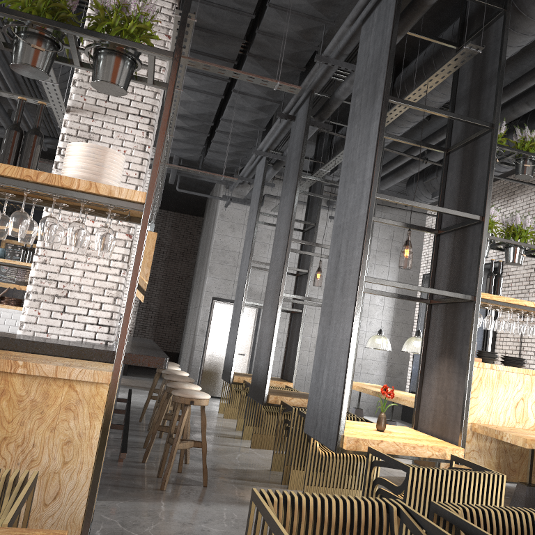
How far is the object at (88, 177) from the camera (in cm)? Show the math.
Opposite edges: (63, 168), (120, 180)
Actual span ≈ 34.4 cm
Apparent span = sqrt((120 - 63)^2 + (180 - 168)^2) = 58 px
Focal length ≈ 620 px
Depth = focal length * actual span / apparent span = 620 * 34.4 / 58 = 367.7 cm
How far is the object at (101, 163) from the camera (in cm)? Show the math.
Opposite edges: (63, 158), (125, 160)
Actual span ≈ 36.5 cm
Apparent span = sqrt((125 - 63)^2 + (160 - 158)^2) = 62 px
Depth = focal length * actual span / apparent span = 620 * 36.5 / 62 = 365.0 cm
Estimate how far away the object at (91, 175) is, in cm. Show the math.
Opposite edges: (62, 169), (121, 180)
Actual span ≈ 35.5 cm
Apparent span = sqrt((121 - 62)^2 + (180 - 169)^2) = 60 px
Depth = focal length * actual span / apparent span = 620 * 35.5 / 60 = 366.8 cm
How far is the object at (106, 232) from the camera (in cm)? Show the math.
Opposite edges: (108, 212), (106, 258)
Actual span ≈ 28.2 cm
Apparent span = sqrt((108 - 106)^2 + (258 - 212)^2) = 46 px
Depth = focal length * actual span / apparent span = 620 * 28.2 / 46 = 380.1 cm
